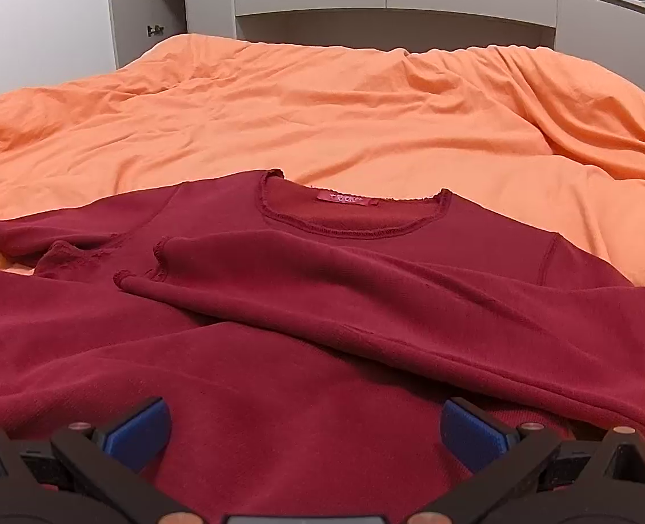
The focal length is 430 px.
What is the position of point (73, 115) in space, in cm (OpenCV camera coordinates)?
(-57.8, -36.0, 83.4)

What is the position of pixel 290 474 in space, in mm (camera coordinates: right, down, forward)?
(-11, 77, 141)

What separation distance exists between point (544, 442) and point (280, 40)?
7.231ft

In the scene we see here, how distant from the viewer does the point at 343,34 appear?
1.767m

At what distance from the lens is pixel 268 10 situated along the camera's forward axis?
1.659 m

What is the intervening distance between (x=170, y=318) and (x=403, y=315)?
0.133 m

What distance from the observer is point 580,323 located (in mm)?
230

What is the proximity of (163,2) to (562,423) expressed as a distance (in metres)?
2.493

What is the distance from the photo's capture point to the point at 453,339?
212 mm

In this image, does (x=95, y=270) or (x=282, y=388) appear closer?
(x=282, y=388)

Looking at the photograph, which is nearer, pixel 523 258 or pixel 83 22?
pixel 523 258

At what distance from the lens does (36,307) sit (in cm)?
23.5

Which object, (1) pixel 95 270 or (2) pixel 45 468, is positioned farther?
(1) pixel 95 270

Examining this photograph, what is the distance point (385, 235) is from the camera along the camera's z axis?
33.7 cm

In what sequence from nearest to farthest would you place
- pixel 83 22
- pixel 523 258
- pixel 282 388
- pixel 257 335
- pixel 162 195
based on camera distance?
pixel 282 388
pixel 257 335
pixel 523 258
pixel 162 195
pixel 83 22

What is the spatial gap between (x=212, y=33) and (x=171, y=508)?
2142 millimetres

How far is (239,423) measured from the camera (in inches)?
6.26

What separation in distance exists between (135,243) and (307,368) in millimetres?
236

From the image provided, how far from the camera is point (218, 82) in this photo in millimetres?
1062

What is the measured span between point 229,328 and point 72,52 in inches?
78.16

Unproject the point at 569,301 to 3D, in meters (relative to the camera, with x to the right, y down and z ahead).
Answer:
(0.168, 0.023, 0.252)

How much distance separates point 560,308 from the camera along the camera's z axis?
245mm

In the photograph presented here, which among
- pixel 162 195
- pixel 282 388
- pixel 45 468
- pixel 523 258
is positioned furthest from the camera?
pixel 162 195
